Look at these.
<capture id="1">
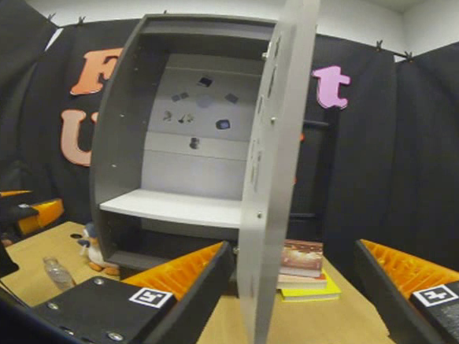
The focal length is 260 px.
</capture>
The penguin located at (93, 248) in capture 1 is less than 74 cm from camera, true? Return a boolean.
true

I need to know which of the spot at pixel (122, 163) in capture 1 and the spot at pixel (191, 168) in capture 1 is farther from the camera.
the spot at pixel (191, 168) in capture 1

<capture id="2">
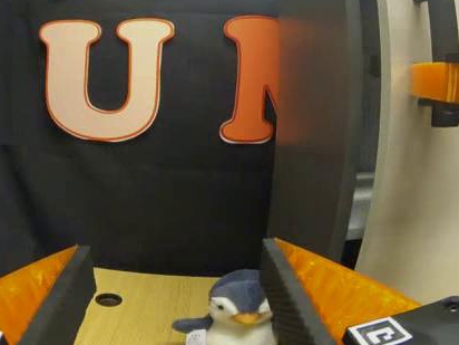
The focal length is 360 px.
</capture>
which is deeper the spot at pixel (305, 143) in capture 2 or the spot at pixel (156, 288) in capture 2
the spot at pixel (156, 288) in capture 2

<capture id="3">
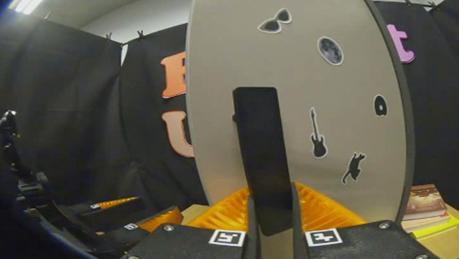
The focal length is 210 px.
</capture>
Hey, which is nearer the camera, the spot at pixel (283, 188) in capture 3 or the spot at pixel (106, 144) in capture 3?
the spot at pixel (283, 188) in capture 3

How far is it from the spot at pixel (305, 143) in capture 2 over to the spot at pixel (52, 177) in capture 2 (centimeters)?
about 58.3 cm

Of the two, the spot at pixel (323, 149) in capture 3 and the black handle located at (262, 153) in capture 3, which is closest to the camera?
the black handle located at (262, 153) in capture 3

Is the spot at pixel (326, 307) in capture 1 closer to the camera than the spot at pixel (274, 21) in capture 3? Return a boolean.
false

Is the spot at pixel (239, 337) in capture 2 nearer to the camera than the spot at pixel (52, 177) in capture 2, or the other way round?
the spot at pixel (239, 337) in capture 2

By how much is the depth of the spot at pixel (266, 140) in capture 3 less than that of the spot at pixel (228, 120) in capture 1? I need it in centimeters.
61.1 cm

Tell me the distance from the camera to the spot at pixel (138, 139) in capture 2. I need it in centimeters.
about 74.7 cm

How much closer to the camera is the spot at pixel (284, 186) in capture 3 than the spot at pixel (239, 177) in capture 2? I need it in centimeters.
65.4 cm

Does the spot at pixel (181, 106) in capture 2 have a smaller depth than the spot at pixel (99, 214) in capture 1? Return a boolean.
false

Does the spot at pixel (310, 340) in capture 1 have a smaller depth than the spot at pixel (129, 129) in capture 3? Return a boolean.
true

